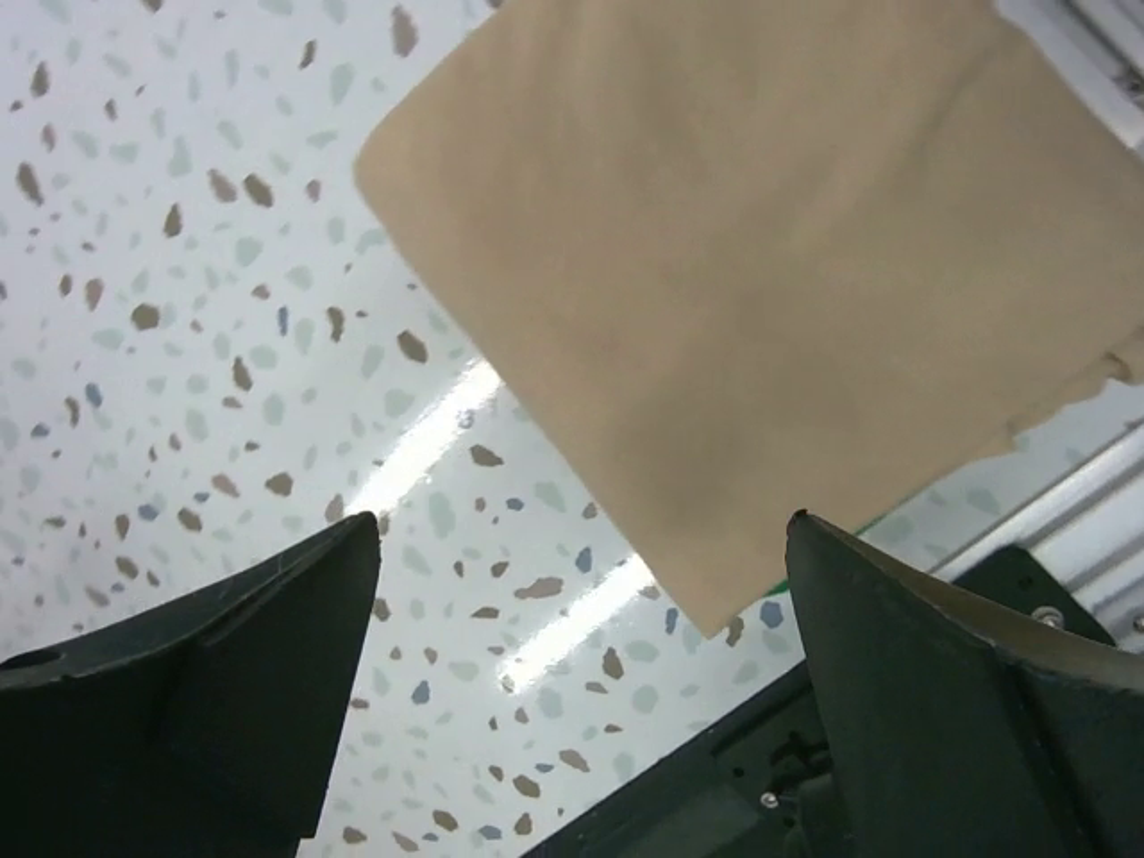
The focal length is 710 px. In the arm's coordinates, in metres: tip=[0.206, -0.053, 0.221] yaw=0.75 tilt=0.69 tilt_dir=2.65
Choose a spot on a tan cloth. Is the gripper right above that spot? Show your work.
Tan cloth: pixel (773, 251)
Spot straight below the gripper: (665, 416)
Gap right in the image: about 0.035 m
Gap up in the image: about 0.060 m
Image right, in the arm's axes = (cos(yaw), sin(yaw)) = (cos(0.75), sin(0.75)) = (0.732, 0.682)
Image up, in the arm's axes = (-sin(yaw), cos(yaw)) = (-0.682, 0.732)
Move = gap right * image right + gap up * image up = 0.035 * (0.732, 0.682) + 0.060 * (-0.682, 0.732) = (-0.015, 0.068) m
New position = tip + move = (0.206, -0.053) + (-0.015, 0.068) = (0.191, 0.015) m
Length of the move = sqrt((-0.015)^2 + 0.068^2) = 0.070 m
Lined up (within 0.02 m)? 0.070 >= 0.02, so no
